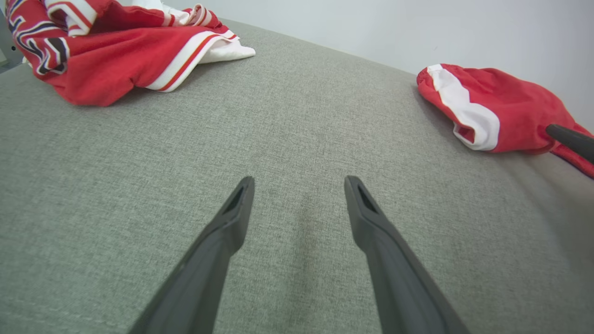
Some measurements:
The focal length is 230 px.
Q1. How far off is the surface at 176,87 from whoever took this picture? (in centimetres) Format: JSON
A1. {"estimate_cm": 19.5}

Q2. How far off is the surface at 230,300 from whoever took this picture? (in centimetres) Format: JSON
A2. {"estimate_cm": 11.8}

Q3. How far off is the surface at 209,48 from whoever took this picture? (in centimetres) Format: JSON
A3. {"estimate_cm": 21.6}

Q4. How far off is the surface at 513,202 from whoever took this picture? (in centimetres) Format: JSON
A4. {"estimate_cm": 19.7}

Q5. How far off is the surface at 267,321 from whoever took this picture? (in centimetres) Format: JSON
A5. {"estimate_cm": 11.6}

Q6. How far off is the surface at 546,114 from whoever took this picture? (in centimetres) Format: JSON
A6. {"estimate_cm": 22.7}

